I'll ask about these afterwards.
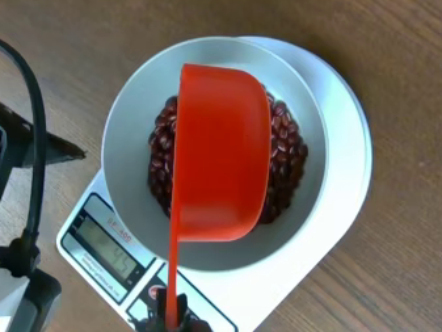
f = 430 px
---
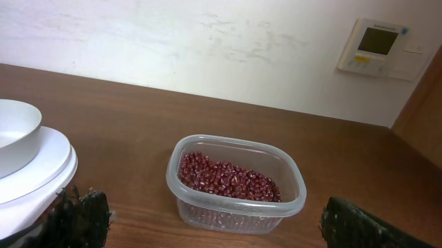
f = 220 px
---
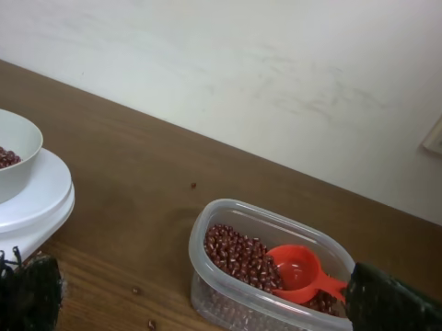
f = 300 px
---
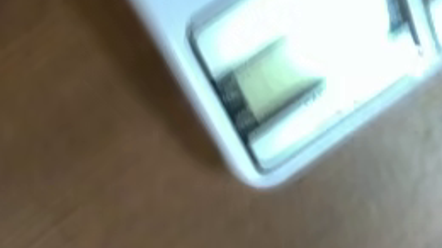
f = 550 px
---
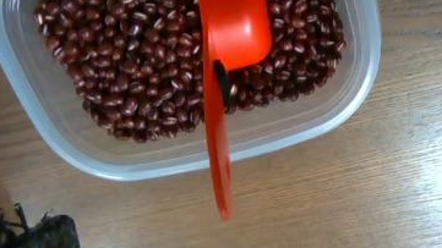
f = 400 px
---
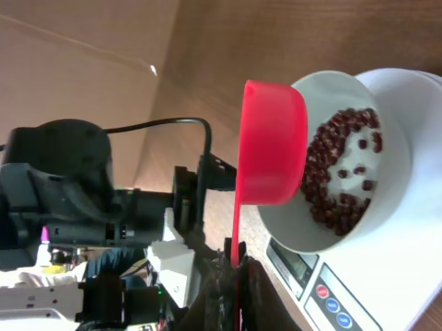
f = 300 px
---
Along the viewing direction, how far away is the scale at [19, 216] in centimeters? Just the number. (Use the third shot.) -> 25.4
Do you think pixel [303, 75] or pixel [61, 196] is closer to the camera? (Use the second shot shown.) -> pixel [61, 196]
